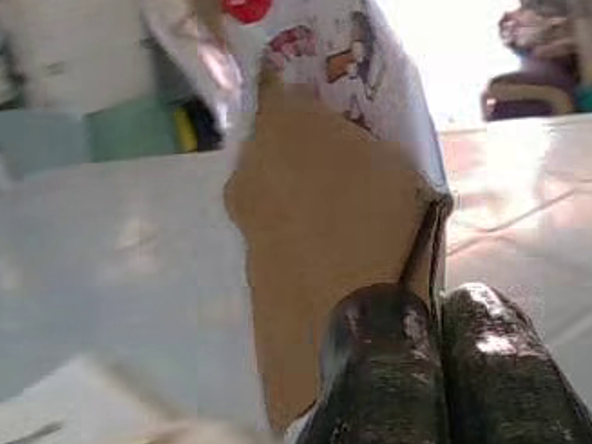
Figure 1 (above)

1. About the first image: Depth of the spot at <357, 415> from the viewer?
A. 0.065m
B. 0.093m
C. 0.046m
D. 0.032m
A.
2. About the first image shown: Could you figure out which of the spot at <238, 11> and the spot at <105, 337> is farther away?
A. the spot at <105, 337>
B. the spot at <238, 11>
A.
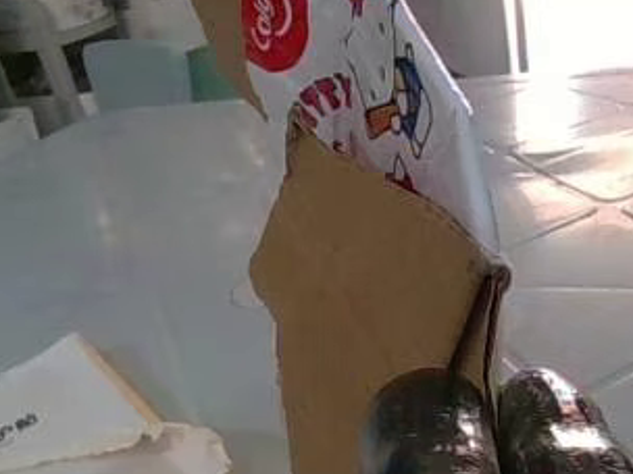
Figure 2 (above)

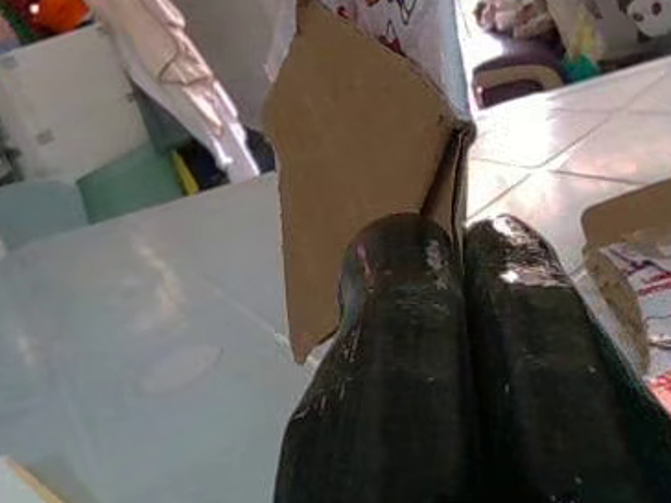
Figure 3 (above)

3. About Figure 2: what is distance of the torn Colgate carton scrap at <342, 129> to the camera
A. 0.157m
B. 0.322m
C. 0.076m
A.
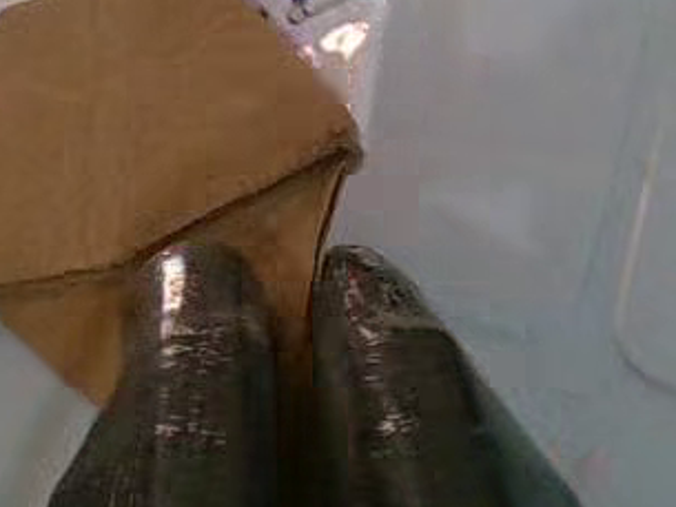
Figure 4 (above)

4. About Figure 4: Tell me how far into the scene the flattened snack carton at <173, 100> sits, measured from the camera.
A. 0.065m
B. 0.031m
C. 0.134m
C.
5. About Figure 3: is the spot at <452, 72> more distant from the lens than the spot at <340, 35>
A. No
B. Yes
A.
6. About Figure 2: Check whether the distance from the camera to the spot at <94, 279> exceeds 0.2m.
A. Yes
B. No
A.
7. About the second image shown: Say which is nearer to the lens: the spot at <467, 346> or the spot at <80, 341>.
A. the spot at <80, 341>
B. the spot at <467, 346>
B.
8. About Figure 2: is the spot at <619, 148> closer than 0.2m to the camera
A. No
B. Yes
A.
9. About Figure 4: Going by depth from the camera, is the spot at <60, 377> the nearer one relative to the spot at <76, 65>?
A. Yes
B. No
A.
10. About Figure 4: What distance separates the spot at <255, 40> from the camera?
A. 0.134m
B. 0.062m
A.
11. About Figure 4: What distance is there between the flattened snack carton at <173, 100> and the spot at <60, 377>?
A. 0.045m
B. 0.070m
A.
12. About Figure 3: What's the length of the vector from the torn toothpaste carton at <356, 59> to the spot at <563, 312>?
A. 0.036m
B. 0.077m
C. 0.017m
B.
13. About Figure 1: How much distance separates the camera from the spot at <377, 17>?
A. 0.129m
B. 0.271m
A.
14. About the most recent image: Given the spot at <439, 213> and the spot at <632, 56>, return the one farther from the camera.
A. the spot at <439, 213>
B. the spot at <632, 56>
B.
